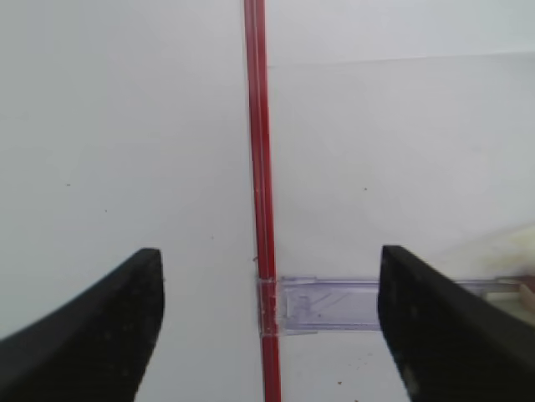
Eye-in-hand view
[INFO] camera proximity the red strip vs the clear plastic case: red strip
